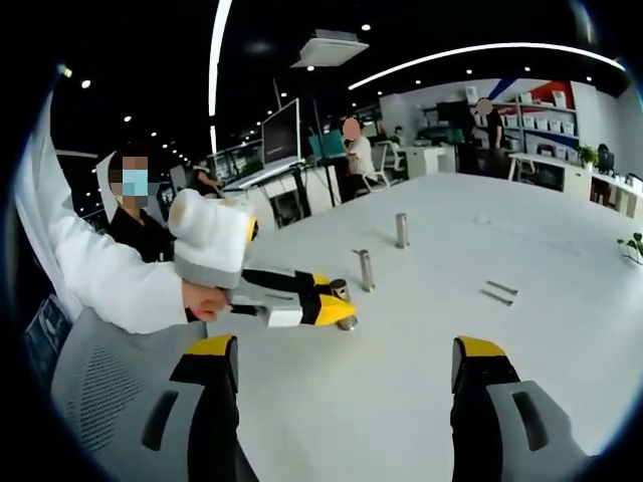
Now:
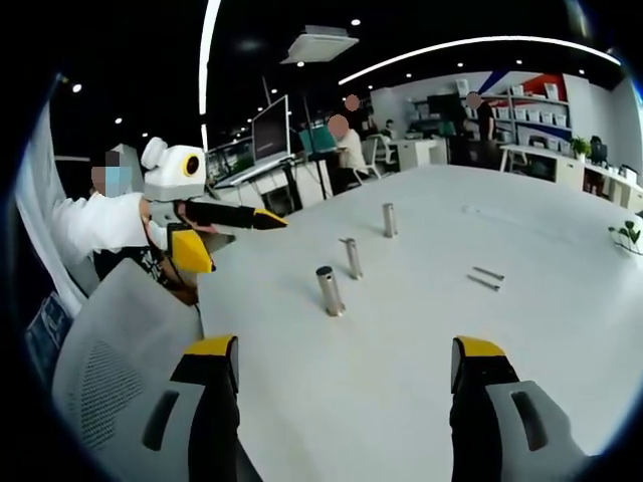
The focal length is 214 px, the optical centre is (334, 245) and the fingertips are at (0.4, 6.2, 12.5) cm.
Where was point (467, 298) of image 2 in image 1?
[479, 312]
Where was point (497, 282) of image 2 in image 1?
[511, 297]
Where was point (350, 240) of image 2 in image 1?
[363, 251]
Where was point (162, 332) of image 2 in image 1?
[164, 337]
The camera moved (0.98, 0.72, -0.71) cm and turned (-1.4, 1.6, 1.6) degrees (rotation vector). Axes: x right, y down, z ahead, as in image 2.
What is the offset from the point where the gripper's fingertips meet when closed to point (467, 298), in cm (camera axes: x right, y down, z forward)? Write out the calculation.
In image 1: (479, 312)
Lens distortion: too large to triangulate
Depth by eye ≈ 22.5 cm
Right of the camera ≈ 16.7 cm
Down from the camera ≈ 6.6 cm
Offset = (right, down, depth) - fingertips = (16.7, 6.6, 22.5) - (0.4, 6.2, 12.5) = (16.3, 0.4, 10.0) cm
Would the fingertips close on that exact spot? no
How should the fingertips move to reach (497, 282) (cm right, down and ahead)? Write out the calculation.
In image 1: (511, 297)
Lens distortion: too large to triangulate
Depth by eye ≈ 22.8 cm
Right of the camera ≈ 22.5 cm
Down from the camera ≈ 5.1 cm
Offset = (right, down, depth) - fingertips = (22.5, 5.1, 22.8) - (0.4, 6.2, 12.5) = (22.1, -1.1, 10.3) cm
Would the fingertips close on that exact spot? no
